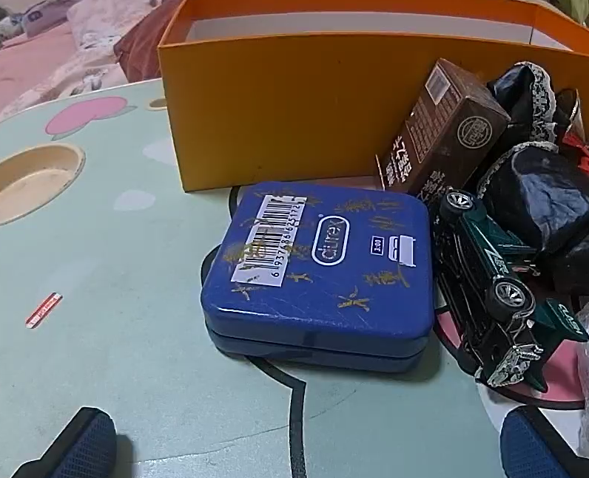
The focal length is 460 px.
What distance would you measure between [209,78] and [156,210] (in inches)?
2.38

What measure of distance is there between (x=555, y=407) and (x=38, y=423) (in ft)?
0.50

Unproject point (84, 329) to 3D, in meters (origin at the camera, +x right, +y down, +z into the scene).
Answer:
(-0.070, 0.029, 0.139)

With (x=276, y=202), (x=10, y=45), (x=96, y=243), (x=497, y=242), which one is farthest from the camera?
(x=10, y=45)

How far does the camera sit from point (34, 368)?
12.6cm

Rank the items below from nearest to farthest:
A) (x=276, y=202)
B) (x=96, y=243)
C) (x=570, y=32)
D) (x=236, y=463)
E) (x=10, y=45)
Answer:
(x=236, y=463) → (x=276, y=202) → (x=96, y=243) → (x=570, y=32) → (x=10, y=45)

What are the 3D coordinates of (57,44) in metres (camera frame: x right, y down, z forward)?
(-0.595, -0.502, 0.962)

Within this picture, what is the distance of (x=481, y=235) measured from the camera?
127mm

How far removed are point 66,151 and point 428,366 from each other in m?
0.23

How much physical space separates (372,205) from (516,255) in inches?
1.94

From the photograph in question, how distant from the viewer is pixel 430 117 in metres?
0.15

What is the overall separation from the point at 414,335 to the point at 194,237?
9.6 cm

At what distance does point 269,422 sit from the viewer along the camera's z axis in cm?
11.3

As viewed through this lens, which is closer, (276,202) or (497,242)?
(497,242)

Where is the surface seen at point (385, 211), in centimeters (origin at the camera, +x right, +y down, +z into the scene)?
(2.9, -0.9, 14.6)

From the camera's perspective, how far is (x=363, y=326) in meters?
0.11

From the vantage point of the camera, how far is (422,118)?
16.1 centimetres

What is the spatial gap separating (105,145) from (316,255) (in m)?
0.17

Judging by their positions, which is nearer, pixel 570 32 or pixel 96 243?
pixel 96 243

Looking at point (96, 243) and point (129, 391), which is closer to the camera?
point (129, 391)

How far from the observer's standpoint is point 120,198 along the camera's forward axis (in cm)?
19.6

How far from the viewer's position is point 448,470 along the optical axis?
0.328ft

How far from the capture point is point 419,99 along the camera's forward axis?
0.553ft
